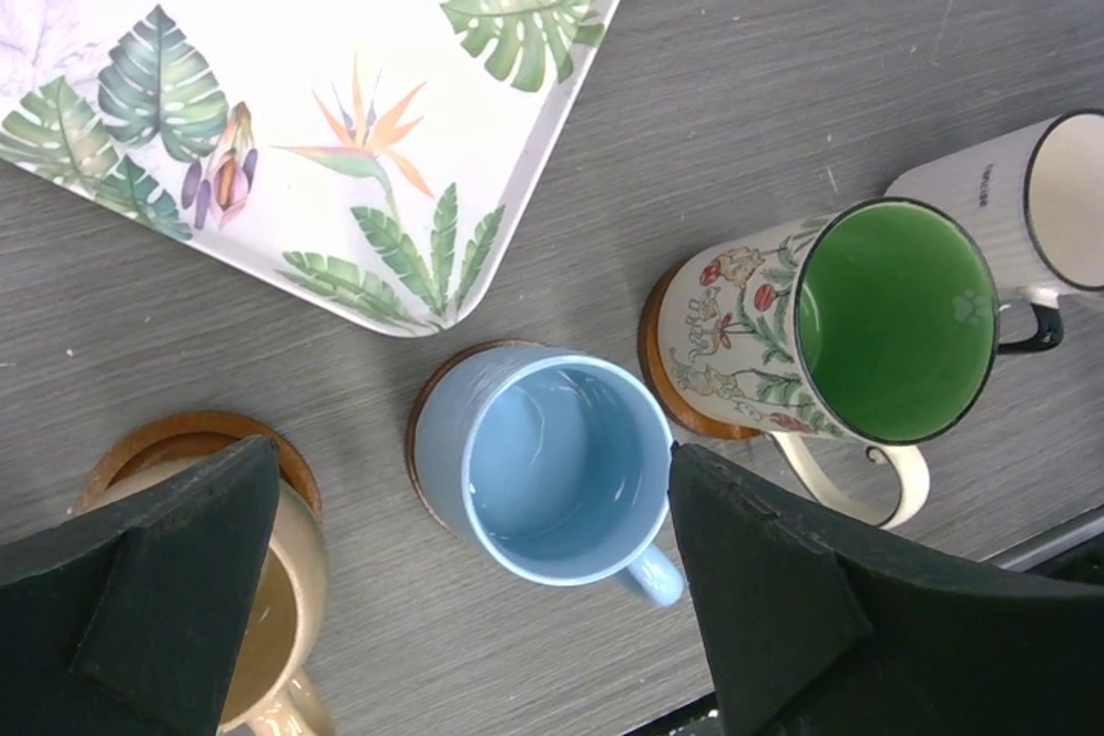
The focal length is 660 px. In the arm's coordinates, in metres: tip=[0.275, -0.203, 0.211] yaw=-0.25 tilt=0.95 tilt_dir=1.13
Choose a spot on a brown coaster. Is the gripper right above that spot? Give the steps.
Brown coaster: pixel (684, 414)
Going straight down, the gripper lands at: (381, 425)
Gap right in the picture ≈ 0.165 m
Gap up in the picture ≈ 0.005 m
Picture right, in the arm's axes = (cos(yaw), sin(yaw)) = (cos(-0.25), sin(-0.25)) = (0.969, -0.247)
Picture up, in the arm's axes = (-sin(yaw), cos(yaw)) = (0.247, 0.969)
Move = gap right × picture right + gap up × picture up = 0.165 × (0.969, -0.247) + 0.005 × (0.247, 0.969) = (0.161, -0.036) m
Goal = tip + move = (0.275, -0.203) + (0.161, -0.036) = (0.436, -0.239) m
Distance to move = √(0.161² + (-0.036)²) = 0.165 m
Lined up (within 0.02 m)? 0.165 ≥ 0.02, so no
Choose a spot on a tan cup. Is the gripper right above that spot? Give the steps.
Tan cup: pixel (273, 701)
Going straight down, the gripper lands at: (381, 425)
Gap right in the picture ≈ -0.048 m
Gap up in the picture ≈ -0.098 m
Picture right, in the arm's axes = (cos(yaw), sin(yaw)) = (cos(-0.25), sin(-0.25)) = (0.969, -0.247)
Picture up, in the arm's axes = (-sin(yaw), cos(yaw)) = (0.247, 0.969)
Move = gap right × picture right + gap up × picture up = -0.048 × (0.969, -0.247) + (-0.098) × (0.247, 0.969) = (-0.071, -0.083) m
Goal = tip + move = (0.275, -0.203) + (-0.071, -0.083) = (0.204, -0.286) m
Distance to move = √((-0.071)² + (-0.083)²) = 0.109 m
Lined up (within 0.02 m)? 0.109 ≥ 0.02, so no
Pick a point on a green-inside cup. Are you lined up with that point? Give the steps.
Green-inside cup: pixel (896, 302)
Going straight down, the gripper lands at: (381, 425)
Gap right in the picture ≈ 0.235 m
Gap up in the picture ≈ 0.059 m
Picture right, in the arm's axes = (cos(yaw), sin(yaw)) = (cos(-0.25), sin(-0.25)) = (0.969, -0.247)
Picture up, in the arm's axes = (-sin(yaw), cos(yaw)) = (0.247, 0.969)
Move = gap right × picture right + gap up × picture up = 0.235 × (0.969, -0.247) + 0.059 × (0.247, 0.969) = (0.242, -0.001) m
Goal = tip + move = (0.275, -0.203) + (0.242, -0.001) = (0.517, -0.204) m
Distance to move = √(0.242² + (-0.001)²) = 0.242 m
Lined up (within 0.02 m)? 0.242 ≥ 0.02, so no
